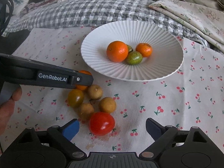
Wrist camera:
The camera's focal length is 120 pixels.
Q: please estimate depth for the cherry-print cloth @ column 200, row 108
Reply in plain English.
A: Roughly 6.9 inches from the viewpoint.
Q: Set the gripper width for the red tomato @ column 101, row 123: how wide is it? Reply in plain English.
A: 1.5 inches
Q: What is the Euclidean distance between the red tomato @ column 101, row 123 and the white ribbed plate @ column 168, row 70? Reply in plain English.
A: Best guess: 5.4 inches.
